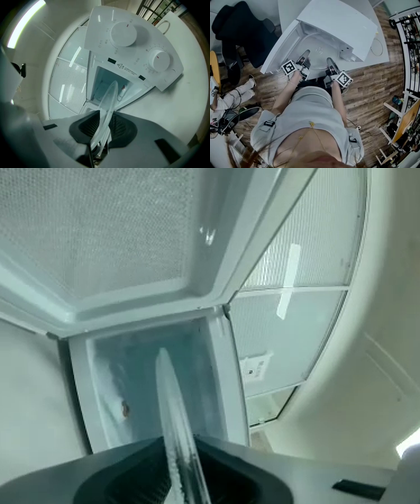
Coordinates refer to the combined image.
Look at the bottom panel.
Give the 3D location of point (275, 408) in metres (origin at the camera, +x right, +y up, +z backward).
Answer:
(0.899, -0.928, -2.127)

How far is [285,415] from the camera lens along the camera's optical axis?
221.4cm

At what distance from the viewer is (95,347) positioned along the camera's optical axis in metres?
0.206

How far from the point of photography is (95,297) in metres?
0.146

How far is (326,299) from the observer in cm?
122.6

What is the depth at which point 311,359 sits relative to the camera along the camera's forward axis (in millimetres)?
1610

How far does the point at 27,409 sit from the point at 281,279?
1.166 meters

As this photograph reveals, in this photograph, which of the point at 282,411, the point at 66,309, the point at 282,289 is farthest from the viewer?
the point at 282,411

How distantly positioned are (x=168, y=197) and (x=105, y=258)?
66 mm

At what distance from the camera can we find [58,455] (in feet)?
0.420

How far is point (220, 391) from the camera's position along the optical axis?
0.774 feet

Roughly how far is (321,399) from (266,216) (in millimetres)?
2943

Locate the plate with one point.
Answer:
(170, 406)

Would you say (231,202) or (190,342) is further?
(190,342)

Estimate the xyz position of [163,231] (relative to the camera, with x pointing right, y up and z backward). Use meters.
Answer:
(-0.030, 0.074, -0.108)

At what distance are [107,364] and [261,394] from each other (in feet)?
5.620

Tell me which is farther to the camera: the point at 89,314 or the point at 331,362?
the point at 331,362

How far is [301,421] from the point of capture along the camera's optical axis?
2.401 metres
